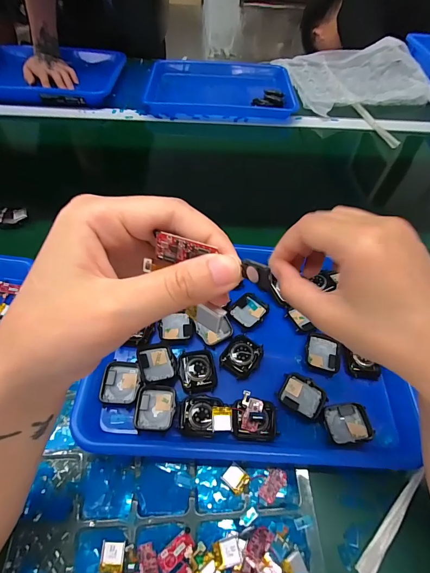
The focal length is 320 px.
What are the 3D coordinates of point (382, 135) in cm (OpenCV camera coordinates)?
(33.8, -30.4, 64.6)

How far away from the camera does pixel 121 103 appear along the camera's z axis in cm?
69.3

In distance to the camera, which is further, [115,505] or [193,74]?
[193,74]

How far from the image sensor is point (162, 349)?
0.34 meters

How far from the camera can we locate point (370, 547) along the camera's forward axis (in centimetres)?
27.1

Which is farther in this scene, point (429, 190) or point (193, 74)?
point (429, 190)

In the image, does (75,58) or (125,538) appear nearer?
(125,538)

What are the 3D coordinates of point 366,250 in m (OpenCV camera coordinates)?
(0.077, -0.018, 0.163)

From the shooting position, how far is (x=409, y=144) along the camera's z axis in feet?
4.64

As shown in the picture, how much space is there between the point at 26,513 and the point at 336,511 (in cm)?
27.2

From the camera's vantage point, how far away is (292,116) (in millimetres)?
675

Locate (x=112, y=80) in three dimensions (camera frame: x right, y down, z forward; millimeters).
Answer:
(-218, -440, 683)

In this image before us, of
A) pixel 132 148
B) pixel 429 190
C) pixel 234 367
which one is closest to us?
pixel 234 367

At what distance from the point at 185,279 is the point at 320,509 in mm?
280

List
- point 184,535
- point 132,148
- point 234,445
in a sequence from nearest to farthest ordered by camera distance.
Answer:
1. point 184,535
2. point 234,445
3. point 132,148

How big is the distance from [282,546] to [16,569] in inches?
8.54

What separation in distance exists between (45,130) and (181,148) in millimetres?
479

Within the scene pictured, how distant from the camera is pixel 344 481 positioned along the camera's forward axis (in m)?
0.30

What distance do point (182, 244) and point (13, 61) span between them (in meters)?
1.00

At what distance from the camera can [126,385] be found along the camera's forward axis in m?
0.32

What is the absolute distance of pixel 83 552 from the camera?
10.31 inches

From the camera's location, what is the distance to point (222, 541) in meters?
0.26

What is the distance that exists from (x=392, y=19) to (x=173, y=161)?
85.8 centimetres
